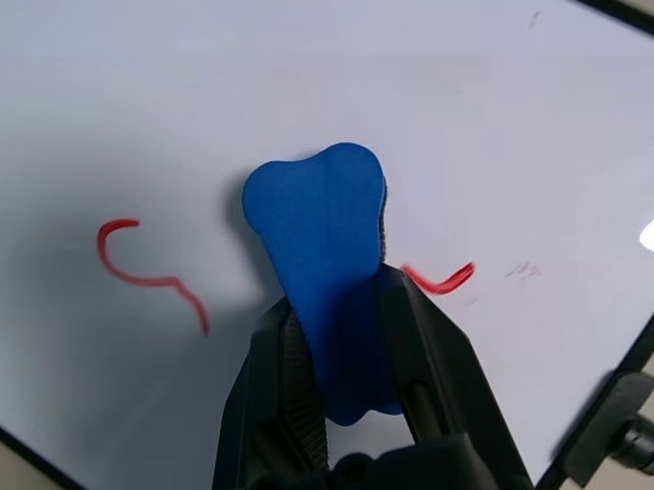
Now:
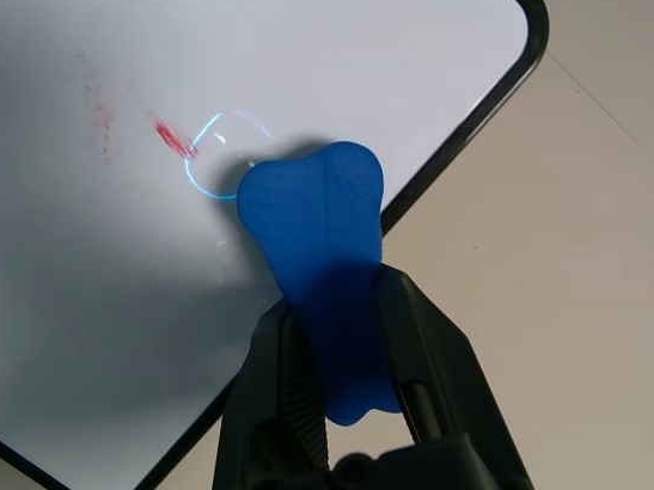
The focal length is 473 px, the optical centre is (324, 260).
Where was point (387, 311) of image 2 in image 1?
on the gripper
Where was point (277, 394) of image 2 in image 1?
on the gripper
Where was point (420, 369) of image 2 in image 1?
on the gripper
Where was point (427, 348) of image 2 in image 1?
on the gripper
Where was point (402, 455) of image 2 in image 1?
on the gripper
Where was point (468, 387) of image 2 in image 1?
on the gripper
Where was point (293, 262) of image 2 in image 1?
moved
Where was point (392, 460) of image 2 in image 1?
on the gripper
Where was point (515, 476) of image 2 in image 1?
on the gripper
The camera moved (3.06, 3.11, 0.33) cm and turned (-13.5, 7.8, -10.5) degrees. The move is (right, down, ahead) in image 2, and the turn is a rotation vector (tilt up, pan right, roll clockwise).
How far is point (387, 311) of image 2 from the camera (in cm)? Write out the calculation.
Same point in image 1: it moves with the camera, so can't triangulate
Estimated depth ≈ 10.4 cm
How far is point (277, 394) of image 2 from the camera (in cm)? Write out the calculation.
Same point in image 1: it moves with the camera, so can't triangulate
Estimated depth ≈ 9.4 cm
